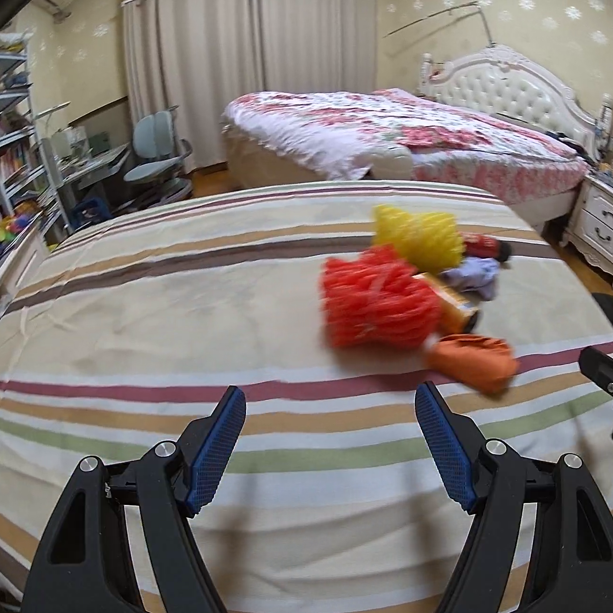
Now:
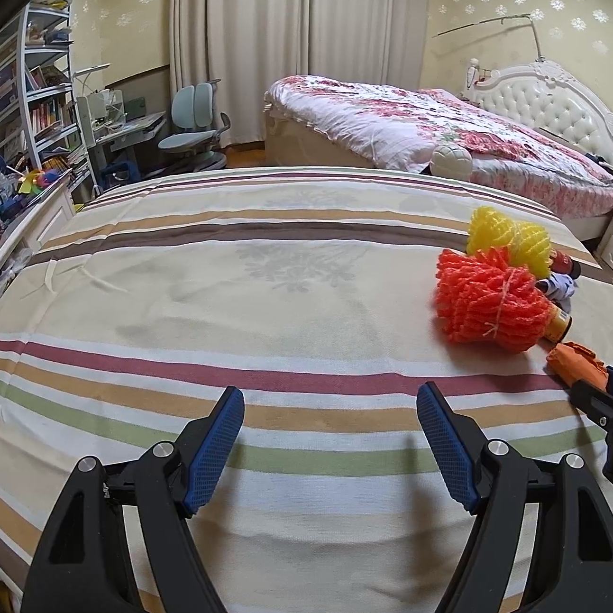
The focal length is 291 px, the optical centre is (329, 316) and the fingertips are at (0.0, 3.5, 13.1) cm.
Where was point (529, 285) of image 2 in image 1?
[404, 279]
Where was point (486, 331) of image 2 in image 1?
[360, 332]
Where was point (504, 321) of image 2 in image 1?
[376, 320]
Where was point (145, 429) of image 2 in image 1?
[92, 440]
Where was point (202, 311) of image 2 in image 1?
[133, 341]
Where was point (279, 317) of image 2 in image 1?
[188, 340]
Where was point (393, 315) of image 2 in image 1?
[284, 326]
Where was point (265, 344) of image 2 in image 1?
[175, 364]
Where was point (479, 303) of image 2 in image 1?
[346, 306]
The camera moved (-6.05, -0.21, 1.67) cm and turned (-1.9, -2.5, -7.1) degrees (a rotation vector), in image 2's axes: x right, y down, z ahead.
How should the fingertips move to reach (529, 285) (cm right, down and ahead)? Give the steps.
Same point in image 1: (404, 279)
Lens distortion: too large to triangulate
Estimated depth: about 13.1 cm
Right of the camera: about 10.9 cm
Down from the camera: about -1.7 cm
From the fingertips = (right, down, depth) - fingertips = (10.9, -1.7, 13.1) - (0.0, 3.5, 13.1) = (10.9, -5.2, 0.0) cm
Is that point where the fingertips would close? no
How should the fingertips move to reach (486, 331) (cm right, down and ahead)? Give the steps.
Same point in image 1: (360, 332)
Lens distortion: too large to triangulate
Estimated depth: about 14.0 cm
Right of the camera: about 8.4 cm
Down from the camera: about 0.8 cm
From the fingertips = (right, down, depth) - fingertips = (8.4, 0.8, 14.0) - (0.0, 3.5, 13.1) = (8.4, -2.7, 0.9) cm
Is that point where the fingertips would close? no
